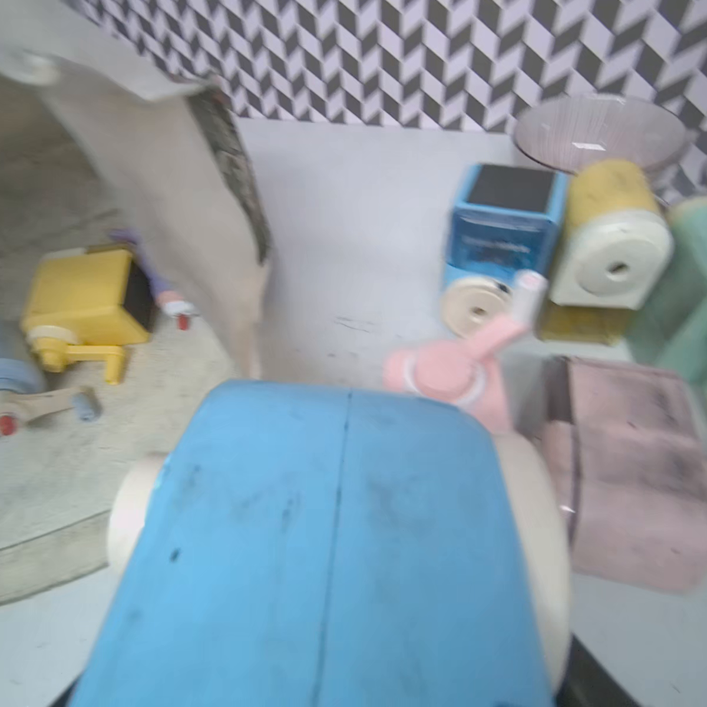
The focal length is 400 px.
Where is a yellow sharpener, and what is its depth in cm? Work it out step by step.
Position in the image: (88, 313)
Edges: (79, 361), (101, 250)
Span in pixels = sqrt((101 - 79)^2 + (361 - 250)^2) = 113 px
Real span: about 7.7 cm
Distance = focal length * real span / span in pixels = 400 * 7.7 / 113 = 27.3 cm
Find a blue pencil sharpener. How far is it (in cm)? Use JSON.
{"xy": [508, 207], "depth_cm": 21.1}
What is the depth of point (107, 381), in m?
0.279
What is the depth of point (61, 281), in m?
0.279
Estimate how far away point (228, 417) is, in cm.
7.8
